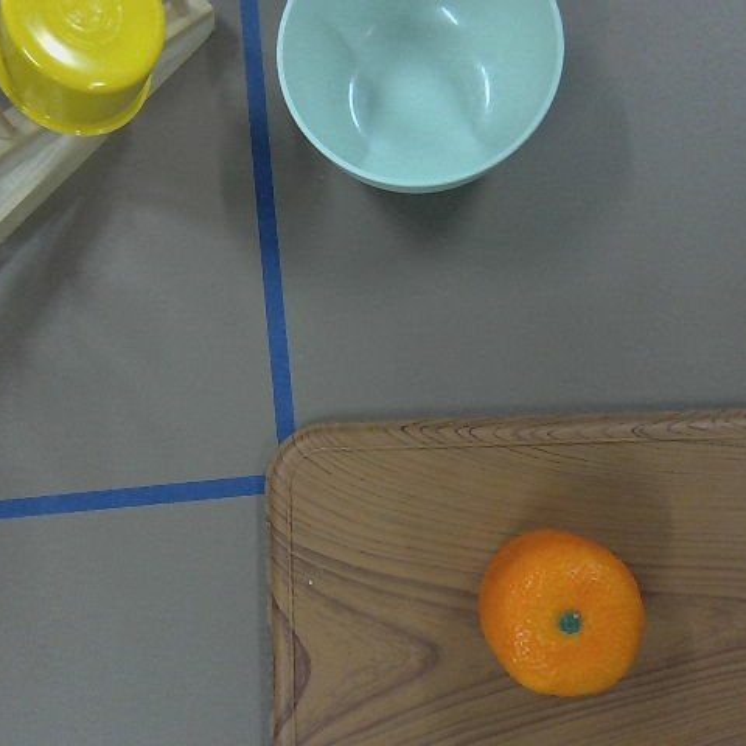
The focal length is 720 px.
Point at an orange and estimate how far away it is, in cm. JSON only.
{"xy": [558, 599], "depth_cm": 30.3}
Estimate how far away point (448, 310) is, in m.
0.381
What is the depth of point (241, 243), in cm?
39.1
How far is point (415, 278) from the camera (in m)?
0.384
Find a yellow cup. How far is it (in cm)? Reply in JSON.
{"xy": [72, 61], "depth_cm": 29.7}
